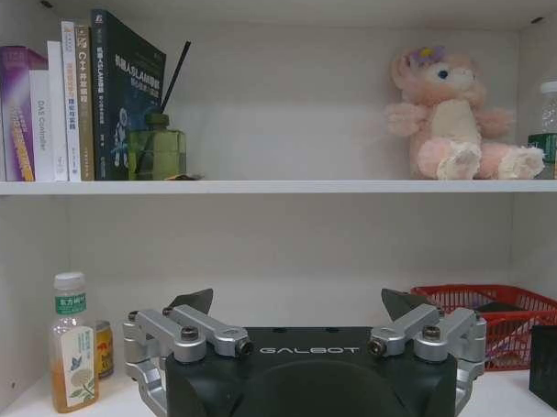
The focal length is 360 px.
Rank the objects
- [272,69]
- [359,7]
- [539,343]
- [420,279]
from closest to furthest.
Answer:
[539,343] → [359,7] → [272,69] → [420,279]

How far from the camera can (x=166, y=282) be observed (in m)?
0.766

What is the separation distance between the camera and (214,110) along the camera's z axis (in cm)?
75.1

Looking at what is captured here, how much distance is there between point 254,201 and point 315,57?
32.7 cm

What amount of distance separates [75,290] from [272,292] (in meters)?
0.384

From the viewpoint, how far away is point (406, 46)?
76.8 centimetres

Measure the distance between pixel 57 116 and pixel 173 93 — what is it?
0.815 feet

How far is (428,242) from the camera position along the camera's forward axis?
801 mm

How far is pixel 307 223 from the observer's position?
2.555 feet

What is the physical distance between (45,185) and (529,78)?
0.929m

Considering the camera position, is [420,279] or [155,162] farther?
[420,279]

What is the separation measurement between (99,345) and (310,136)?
0.565m

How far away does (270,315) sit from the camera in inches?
30.89

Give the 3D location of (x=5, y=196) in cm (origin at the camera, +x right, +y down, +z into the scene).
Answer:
(-42.6, -1.9, 55.9)

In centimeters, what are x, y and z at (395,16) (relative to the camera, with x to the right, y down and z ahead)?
(22.9, -37.8, 70.8)

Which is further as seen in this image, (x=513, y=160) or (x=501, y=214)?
(x=501, y=214)

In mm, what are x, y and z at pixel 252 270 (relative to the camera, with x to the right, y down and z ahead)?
(-55, 135, 777)

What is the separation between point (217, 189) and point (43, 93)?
12.31 inches

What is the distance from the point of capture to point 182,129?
2.457 feet

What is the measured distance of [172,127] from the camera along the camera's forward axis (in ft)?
2.452

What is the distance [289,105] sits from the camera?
0.761m

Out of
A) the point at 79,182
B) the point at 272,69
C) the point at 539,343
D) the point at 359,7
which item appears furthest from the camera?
the point at 272,69

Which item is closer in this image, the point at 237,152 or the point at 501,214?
the point at 237,152
